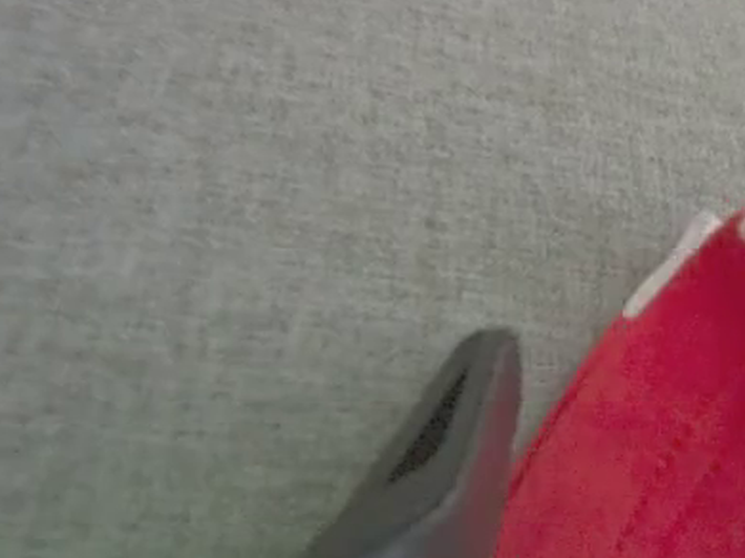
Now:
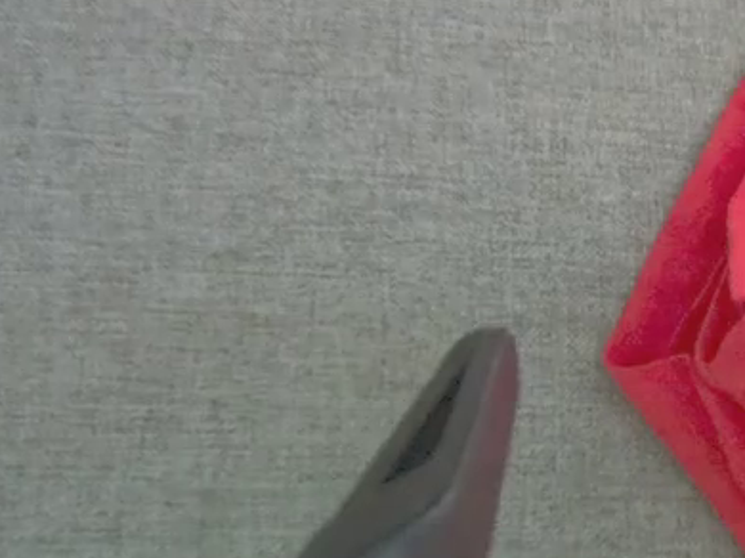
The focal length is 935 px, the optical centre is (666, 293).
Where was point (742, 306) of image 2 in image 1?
moved
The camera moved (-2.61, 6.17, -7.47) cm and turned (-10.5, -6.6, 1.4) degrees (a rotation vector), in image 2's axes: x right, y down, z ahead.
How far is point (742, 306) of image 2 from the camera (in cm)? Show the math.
In image 1: it moved, so can't triangulate
Estimated depth: about 15.2 cm
